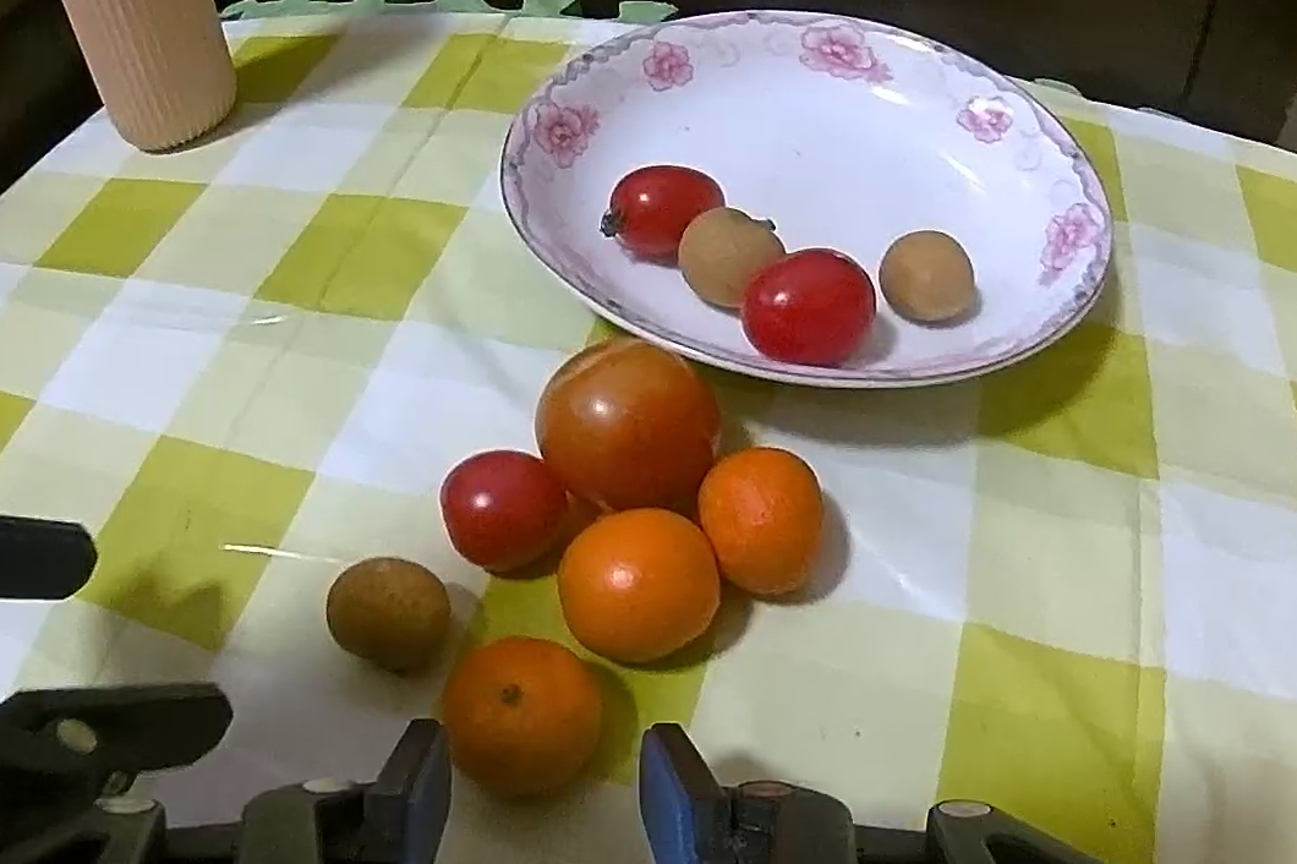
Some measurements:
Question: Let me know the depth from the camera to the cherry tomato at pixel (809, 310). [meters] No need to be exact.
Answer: About 0.21 meters from the camera.

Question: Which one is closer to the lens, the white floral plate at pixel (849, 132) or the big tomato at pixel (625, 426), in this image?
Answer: The big tomato.

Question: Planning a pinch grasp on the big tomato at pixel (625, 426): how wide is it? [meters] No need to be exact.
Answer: Best guess: 0.04 meters.

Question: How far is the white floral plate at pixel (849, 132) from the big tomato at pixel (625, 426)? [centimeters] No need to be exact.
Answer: Estimated: 17 centimeters.

